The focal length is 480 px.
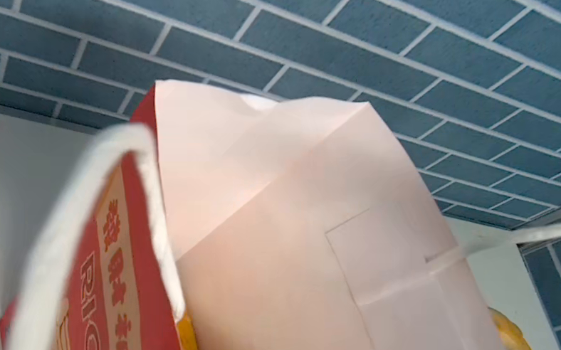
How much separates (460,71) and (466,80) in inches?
0.72

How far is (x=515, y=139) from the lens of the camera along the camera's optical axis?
697mm

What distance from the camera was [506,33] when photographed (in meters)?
0.530

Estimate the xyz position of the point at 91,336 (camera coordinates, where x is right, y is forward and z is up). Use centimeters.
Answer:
(-6.4, 15.1, -5.2)

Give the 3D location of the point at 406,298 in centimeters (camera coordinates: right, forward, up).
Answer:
(4.8, 22.2, -5.0)

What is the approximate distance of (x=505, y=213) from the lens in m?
0.886

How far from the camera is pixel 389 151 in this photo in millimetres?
228

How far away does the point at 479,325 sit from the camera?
213 millimetres

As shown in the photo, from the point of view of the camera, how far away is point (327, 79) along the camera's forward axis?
521 mm

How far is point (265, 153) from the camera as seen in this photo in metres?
0.246

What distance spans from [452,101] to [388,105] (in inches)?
2.64

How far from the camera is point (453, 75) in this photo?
56.4cm

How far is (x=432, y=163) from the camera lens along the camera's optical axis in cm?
70.5

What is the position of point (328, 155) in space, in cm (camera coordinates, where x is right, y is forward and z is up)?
(1.8, 23.9, 0.7)

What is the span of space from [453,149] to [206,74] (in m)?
0.350
